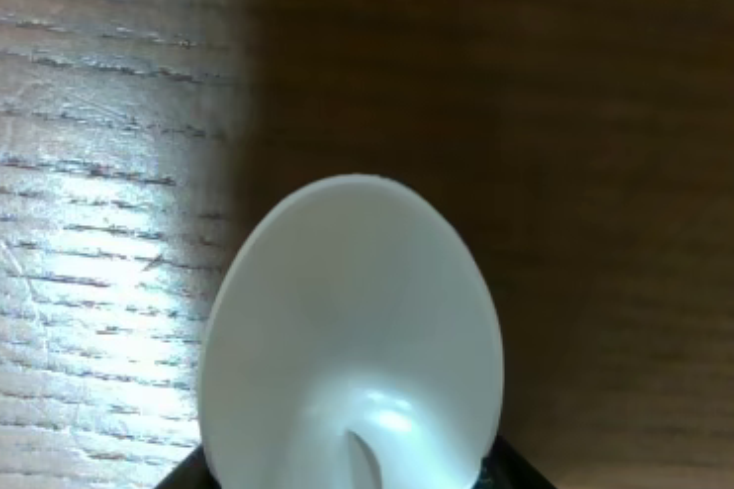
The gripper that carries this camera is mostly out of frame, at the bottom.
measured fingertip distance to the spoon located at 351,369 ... 26 millimeters
